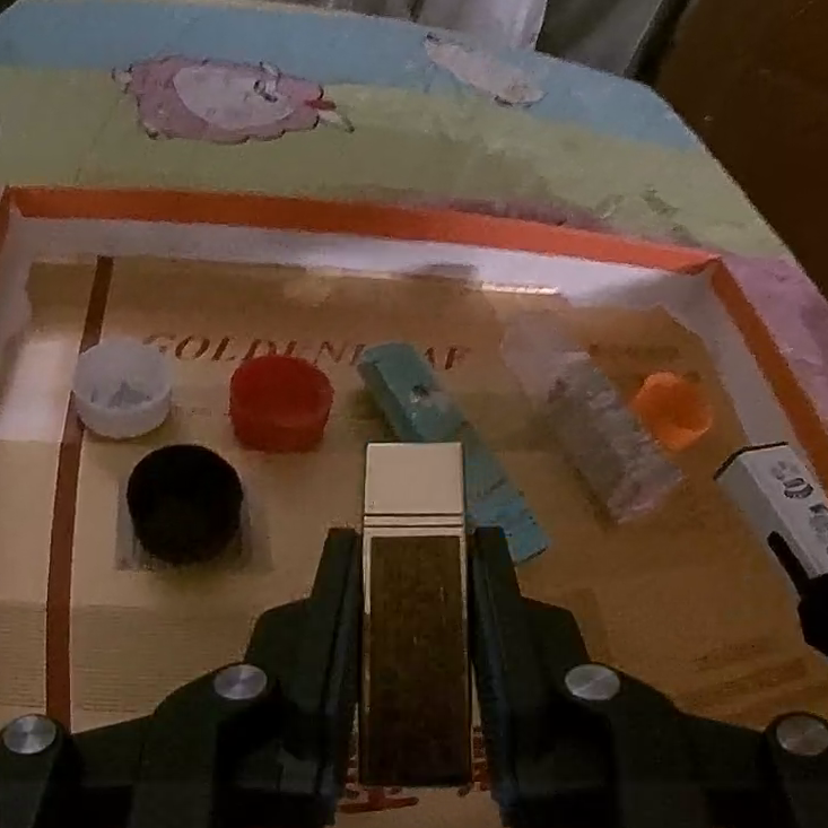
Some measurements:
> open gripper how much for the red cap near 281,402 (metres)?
0.030 metres
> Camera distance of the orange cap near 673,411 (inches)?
9.7 inches
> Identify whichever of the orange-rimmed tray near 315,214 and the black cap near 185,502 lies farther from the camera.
the orange-rimmed tray
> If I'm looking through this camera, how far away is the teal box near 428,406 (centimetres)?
20.9 centimetres
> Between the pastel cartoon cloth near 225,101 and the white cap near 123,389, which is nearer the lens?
the white cap
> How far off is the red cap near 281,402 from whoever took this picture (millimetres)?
197 millimetres
